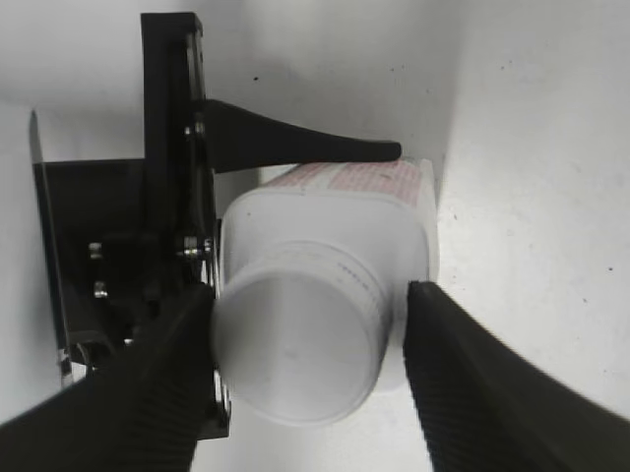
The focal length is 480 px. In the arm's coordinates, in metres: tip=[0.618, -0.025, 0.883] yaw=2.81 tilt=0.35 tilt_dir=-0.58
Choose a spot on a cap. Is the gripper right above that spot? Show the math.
Cap: at (300, 339)
Where the gripper would land: (312, 318)
Gap right in the image ≈ 0.007 m (as if seen from straight overhead; perspective puts the point's pixel left of the landing spot)
Gap up in the image ≈ 0.012 m (as if seen from straight overhead; perspective puts the point's pixel below the landing spot)
Image right, in the arm's axes = (cos(yaw), sin(yaw)) = (cos(2.81), sin(2.81)) = (-0.946, 0.326)
Image up, in the arm's axes = (-sin(yaw), cos(yaw)) = (-0.326, -0.946)
Move = gap right · image right + gap up · image up = 0.007 · (-0.946, 0.326) + 0.012 · (-0.326, -0.946) = (-0.011, -0.009) m
Goal = tip + move = (0.618, -0.025) + (-0.011, -0.009) = (0.607, -0.034) m
Length of the move = √((-0.011)² + (-0.009)²) = 0.014 m
Lined up (within 0.02 m)? 0.014 < 0.02, so yes
